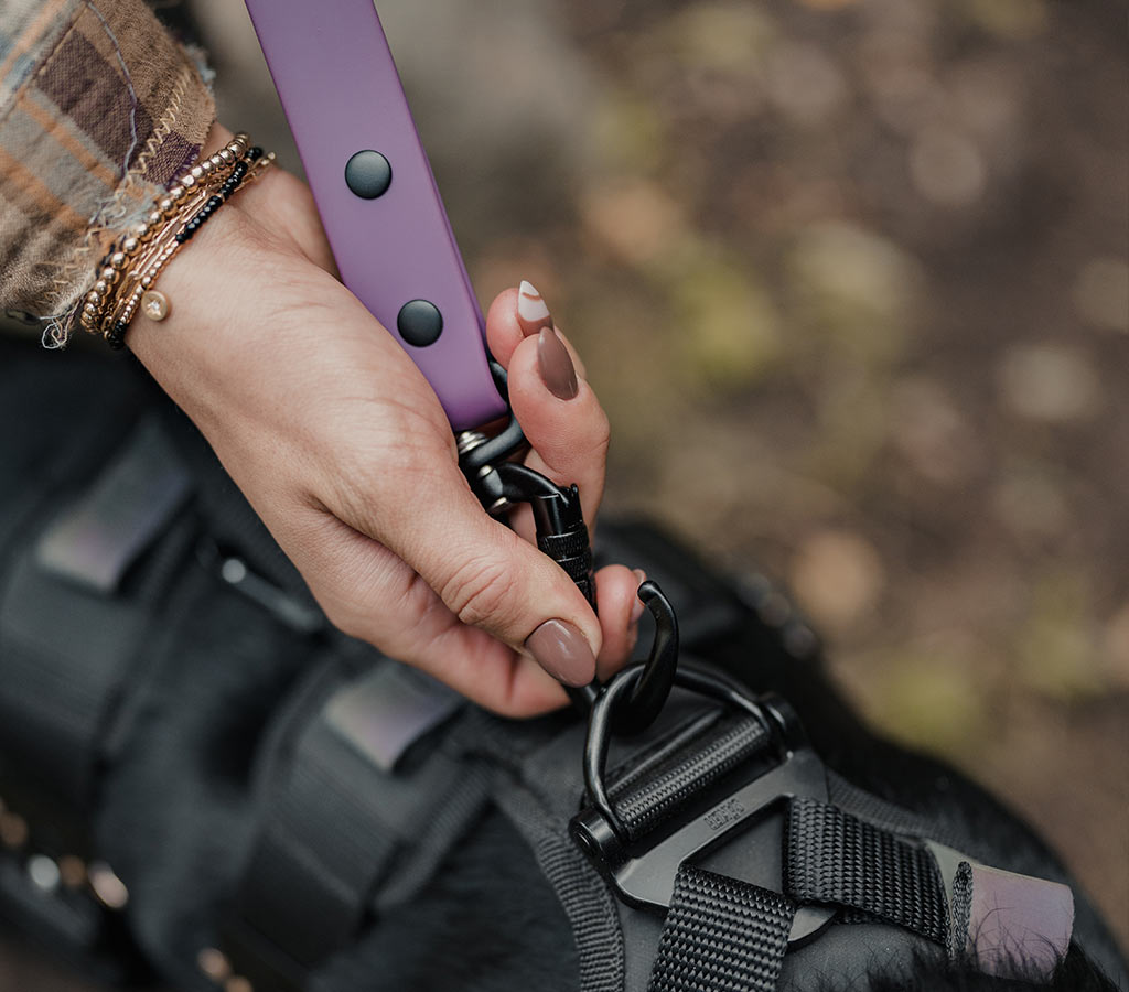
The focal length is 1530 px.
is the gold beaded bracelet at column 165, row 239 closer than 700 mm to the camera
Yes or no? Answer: Yes.
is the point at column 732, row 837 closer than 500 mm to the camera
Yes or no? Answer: Yes.
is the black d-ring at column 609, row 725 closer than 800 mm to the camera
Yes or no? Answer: Yes.
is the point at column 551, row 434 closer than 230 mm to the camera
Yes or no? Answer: No.
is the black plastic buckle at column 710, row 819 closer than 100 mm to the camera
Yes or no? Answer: No.
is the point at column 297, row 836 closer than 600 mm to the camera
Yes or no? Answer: Yes.
